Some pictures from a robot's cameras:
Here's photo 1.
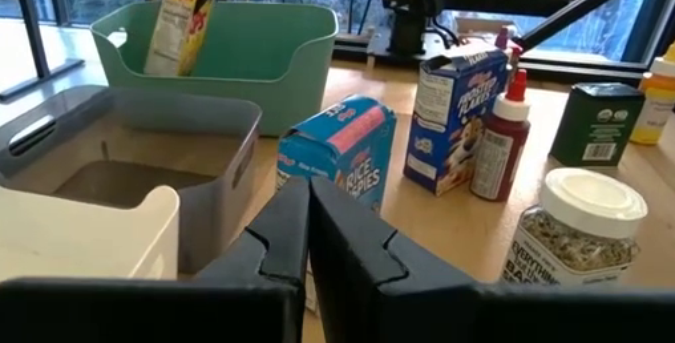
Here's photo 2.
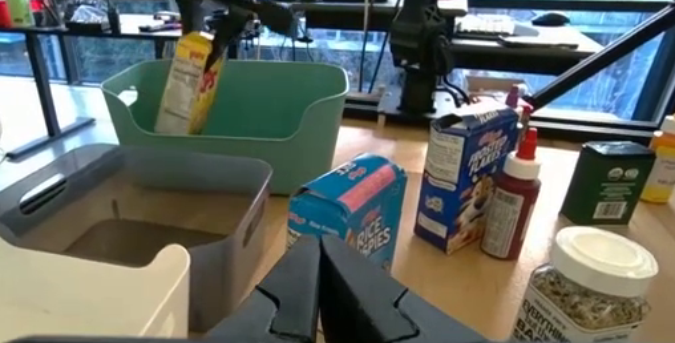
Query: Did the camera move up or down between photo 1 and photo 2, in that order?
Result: Up.
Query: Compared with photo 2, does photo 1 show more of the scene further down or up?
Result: Down.
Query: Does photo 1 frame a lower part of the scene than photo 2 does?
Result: Yes.
